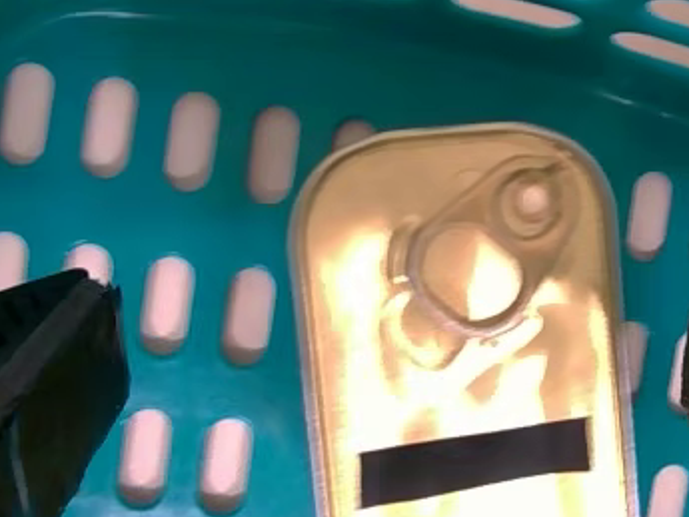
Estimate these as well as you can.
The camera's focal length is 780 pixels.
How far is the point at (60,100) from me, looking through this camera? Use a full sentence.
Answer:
Measured from the camera, the point at (60,100) is 178 mm away.
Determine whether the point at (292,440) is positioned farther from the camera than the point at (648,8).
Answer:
Yes
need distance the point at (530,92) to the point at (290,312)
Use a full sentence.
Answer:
Measured point to point, the point at (530,92) and the point at (290,312) are 76 mm apart.
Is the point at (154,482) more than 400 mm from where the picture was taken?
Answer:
No
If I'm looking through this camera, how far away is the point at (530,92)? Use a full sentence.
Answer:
The image puts the point at (530,92) at a depth of 180 mm.
